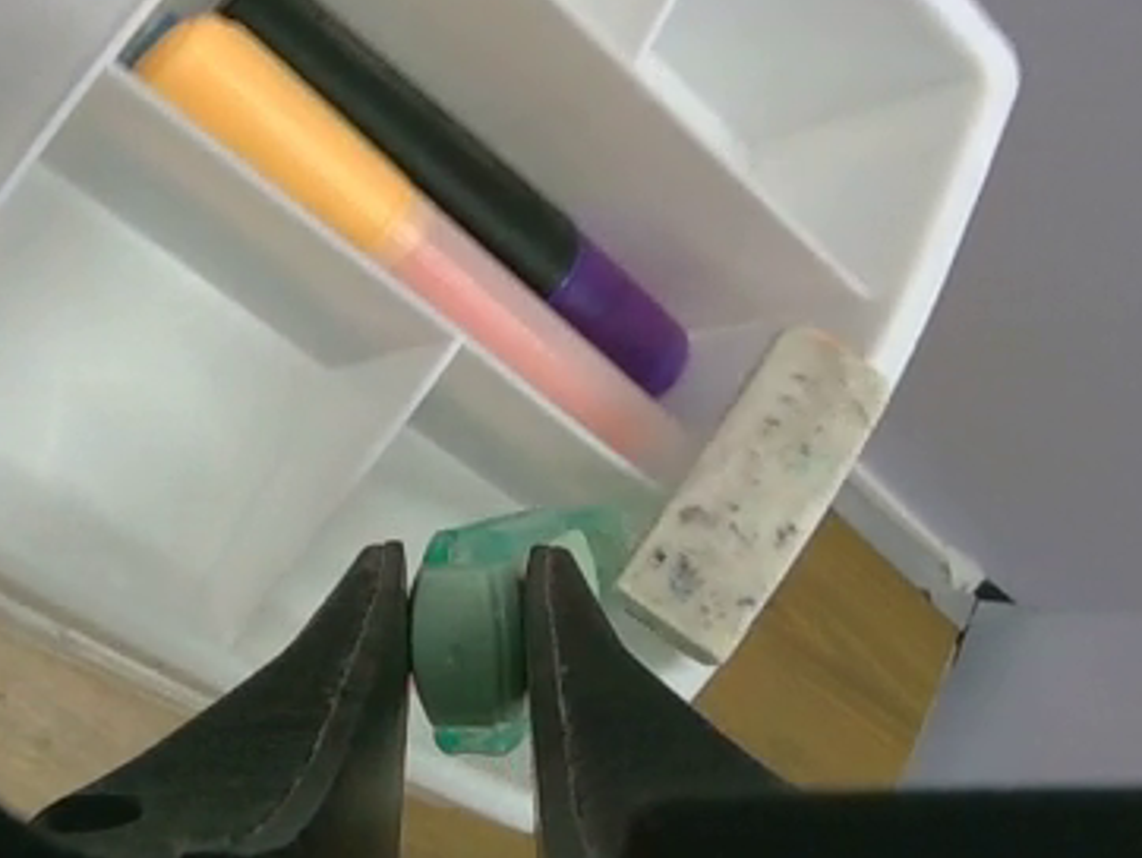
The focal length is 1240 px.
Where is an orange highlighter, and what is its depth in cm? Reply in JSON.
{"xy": [212, 70], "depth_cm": 17.1}
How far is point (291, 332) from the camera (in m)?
0.210
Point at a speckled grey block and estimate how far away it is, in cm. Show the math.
Pixel: (739, 522)
Edges: (665, 632), (850, 350)
Span in the image = sqrt((850 - 665)**2 + (632 - 350)**2) = 337 px
True span ~ 5.7 cm
Distance = focal length * true span / span in the image = 1240 * 5.7 / 337 = 21.0 cm
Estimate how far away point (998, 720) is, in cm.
62.1
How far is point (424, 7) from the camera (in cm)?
20.1
